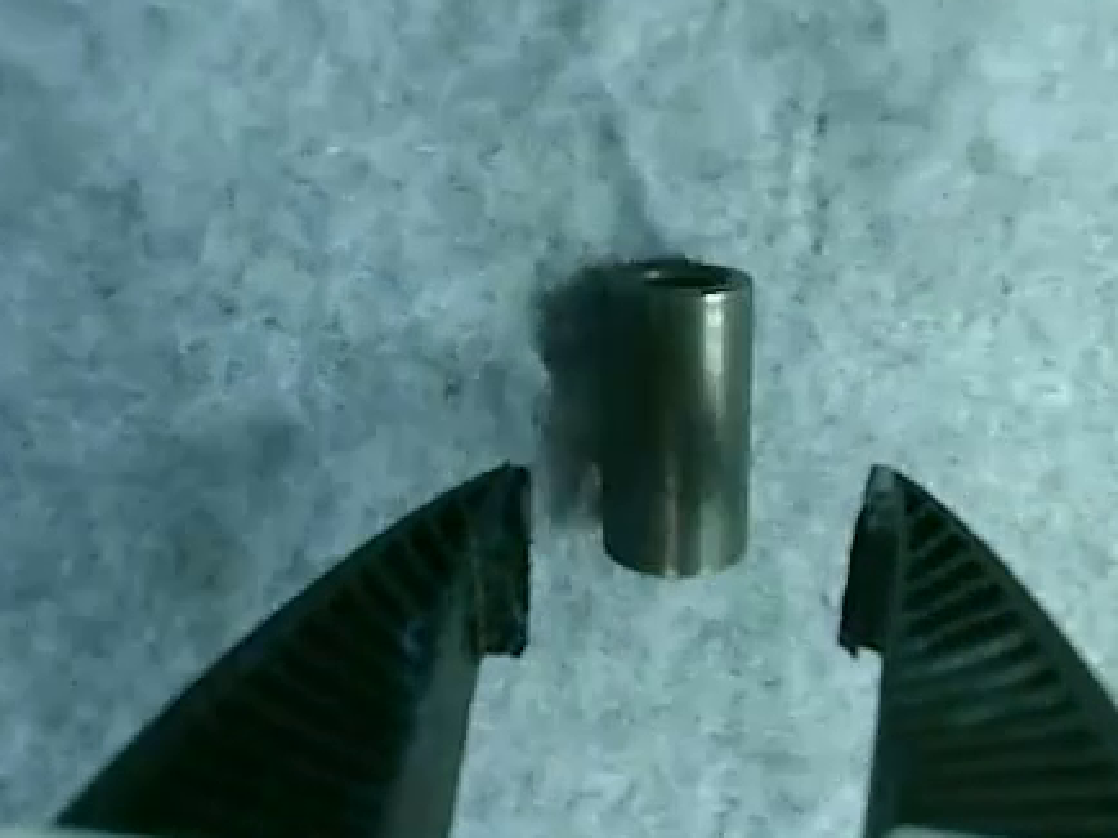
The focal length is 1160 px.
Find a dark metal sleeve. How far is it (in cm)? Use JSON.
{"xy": [676, 408], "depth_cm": 13.3}
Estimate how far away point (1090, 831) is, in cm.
7.9
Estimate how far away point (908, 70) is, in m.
0.15
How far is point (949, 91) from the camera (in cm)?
15.4
